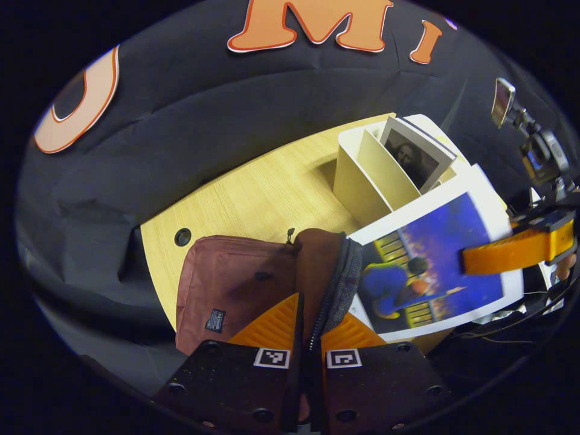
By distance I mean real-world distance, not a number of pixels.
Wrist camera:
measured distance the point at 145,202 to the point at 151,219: 12 centimetres
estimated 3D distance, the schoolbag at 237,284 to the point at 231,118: 38 centimetres
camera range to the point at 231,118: 35 centimetres
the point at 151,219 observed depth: 50 centimetres
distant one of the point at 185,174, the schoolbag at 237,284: the point at 185,174
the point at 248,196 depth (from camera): 52 centimetres
